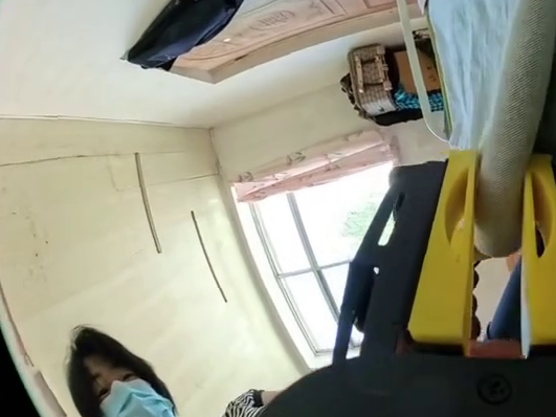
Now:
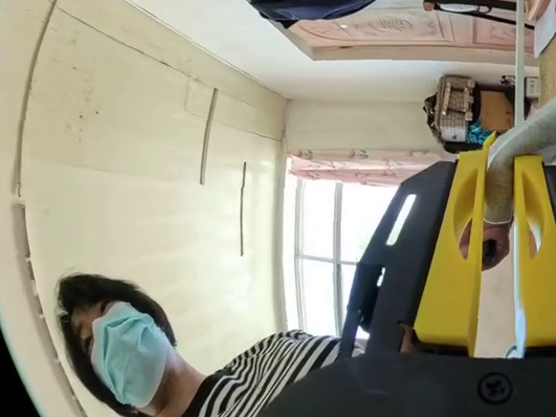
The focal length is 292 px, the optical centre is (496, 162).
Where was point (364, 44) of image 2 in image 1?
[257, 47]
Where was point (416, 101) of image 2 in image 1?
[332, 84]
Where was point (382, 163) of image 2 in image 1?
[322, 159]
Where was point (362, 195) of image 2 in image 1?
[315, 197]
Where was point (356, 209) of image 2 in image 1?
[314, 213]
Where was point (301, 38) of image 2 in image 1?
[192, 68]
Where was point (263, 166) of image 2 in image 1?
[211, 205]
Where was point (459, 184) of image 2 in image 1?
moved
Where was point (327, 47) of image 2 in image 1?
[223, 65]
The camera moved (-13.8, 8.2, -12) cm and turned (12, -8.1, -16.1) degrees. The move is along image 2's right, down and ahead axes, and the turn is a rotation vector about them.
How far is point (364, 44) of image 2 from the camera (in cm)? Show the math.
Same point in image 1: (257, 47)
Lens distortion: too large to triangulate
Estimated depth ≈ 189.1 cm
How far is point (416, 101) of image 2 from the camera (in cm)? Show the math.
Same point in image 1: (332, 84)
Lens distortion: too large to triangulate
Estimated depth ≈ 278.3 cm
